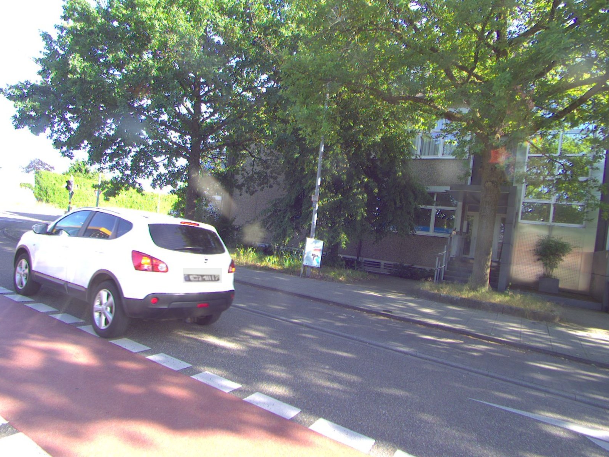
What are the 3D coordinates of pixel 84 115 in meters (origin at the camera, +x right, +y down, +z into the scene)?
(-8.90, -4.37, 15.13)

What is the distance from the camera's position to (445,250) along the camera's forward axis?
15.4 metres

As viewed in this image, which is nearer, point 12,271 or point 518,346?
point 518,346

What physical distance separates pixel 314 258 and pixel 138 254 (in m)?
8.15

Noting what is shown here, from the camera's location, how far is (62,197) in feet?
201

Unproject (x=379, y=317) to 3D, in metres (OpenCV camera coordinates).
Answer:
(1.62, 1.84, 8.09)

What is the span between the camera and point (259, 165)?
21.5m

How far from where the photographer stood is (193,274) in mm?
4485

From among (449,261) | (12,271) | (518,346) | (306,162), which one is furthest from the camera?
(449,261)

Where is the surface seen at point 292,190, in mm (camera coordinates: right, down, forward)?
(-457, -1444, 14826)

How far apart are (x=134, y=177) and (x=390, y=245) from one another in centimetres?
1480

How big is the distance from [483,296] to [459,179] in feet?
21.6

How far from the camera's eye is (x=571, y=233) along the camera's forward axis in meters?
16.0

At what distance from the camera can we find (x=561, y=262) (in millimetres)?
15997

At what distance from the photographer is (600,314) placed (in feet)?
38.9

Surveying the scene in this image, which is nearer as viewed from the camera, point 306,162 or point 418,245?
point 306,162

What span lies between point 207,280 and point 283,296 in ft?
15.7

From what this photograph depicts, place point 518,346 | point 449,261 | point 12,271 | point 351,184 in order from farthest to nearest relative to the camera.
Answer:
point 449,261 → point 351,184 → point 12,271 → point 518,346

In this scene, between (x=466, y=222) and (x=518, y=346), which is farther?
(x=466, y=222)

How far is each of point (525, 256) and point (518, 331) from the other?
1046 cm

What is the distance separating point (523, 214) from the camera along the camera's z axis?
1715cm

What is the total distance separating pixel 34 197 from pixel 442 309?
68399 millimetres

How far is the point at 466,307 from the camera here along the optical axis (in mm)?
9752
